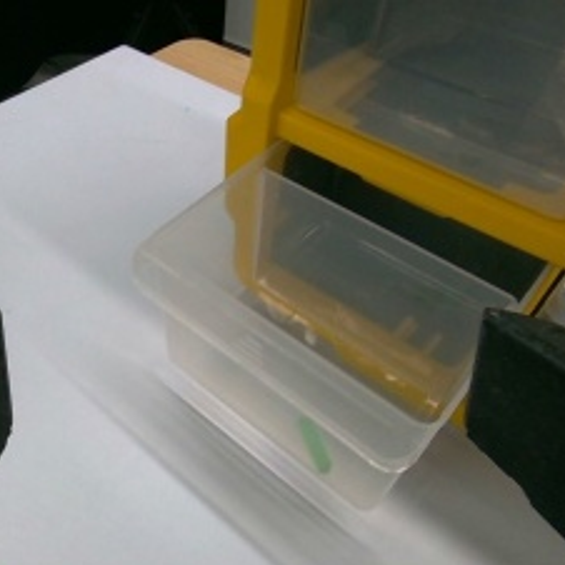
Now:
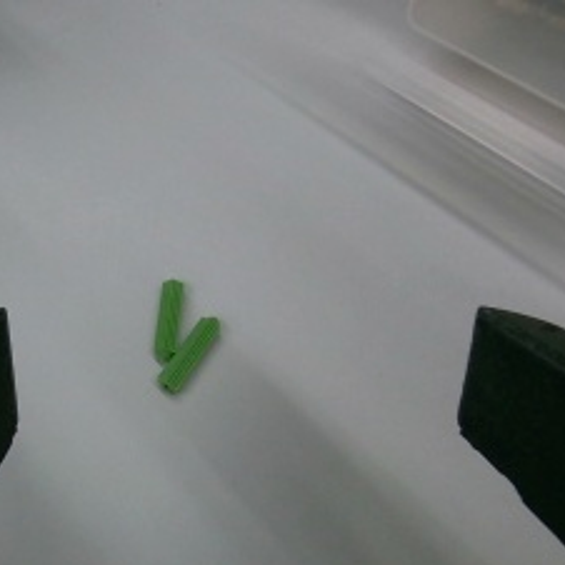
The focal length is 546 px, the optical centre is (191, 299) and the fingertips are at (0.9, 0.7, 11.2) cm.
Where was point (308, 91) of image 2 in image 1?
[111, 393]
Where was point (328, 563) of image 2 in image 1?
out of view
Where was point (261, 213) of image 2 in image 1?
[66, 512]
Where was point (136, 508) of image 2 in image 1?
out of view
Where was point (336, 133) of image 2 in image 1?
[128, 433]
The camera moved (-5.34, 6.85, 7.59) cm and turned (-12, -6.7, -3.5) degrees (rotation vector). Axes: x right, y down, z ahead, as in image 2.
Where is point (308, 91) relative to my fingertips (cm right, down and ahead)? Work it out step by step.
Same point in image 1: (111, 393)
Lens distortion: small
With the camera's turn undone = (111, 393) rotated by (12, 6.7, 3.5) degrees = (174, 274)
Disparity in y = 274 - 91 = 183 px
Pixels from centre = 274 - 299 = -25 px
Depth = (focal length × move down - pixels from centre × move ahead) / disparity = (546 × 6.85 - (-25) × 7.59) / 183 = (3740.1 - (-189.75)) / 183 = 3929.85 / 183 = 21.5 cm
Right of the camera = (x - centre x) × depth / focal length = (308 - 191) × 21.5 / 546 = 4.6 cm
Down from the camera = (y - centre y) × depth / focal length = (91 - 299) × 21.5 / 546 = -8.2 cm
Offset = (right, down, depth) - fingertips = (4.6, -8.2, 21.5) - (0.9, 0.7, 11.2) = (3.7, -8.9, 10.3) cm
Between the fingers? no
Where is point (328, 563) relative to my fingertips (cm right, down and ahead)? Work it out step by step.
Same point in image 1: out of view, so can't triangulate
Depth by eye ≈ 13.1 cm
Right of the camera = (x - centre x) × depth / focal length = (328 - 191) × 13.1 / 546 = 3.3 cm
Down from the camera = (y - centre y) × depth / focal length = (563 - 299) × 13.1 / 546 = 6.3 cm
Offset = (right, down, depth) - fingertips = (3.3, 6.3, 13.1) - (0.9, 0.7, 11.2) = (2.4, 5.6, 1.9) cm
Between the fingers? no
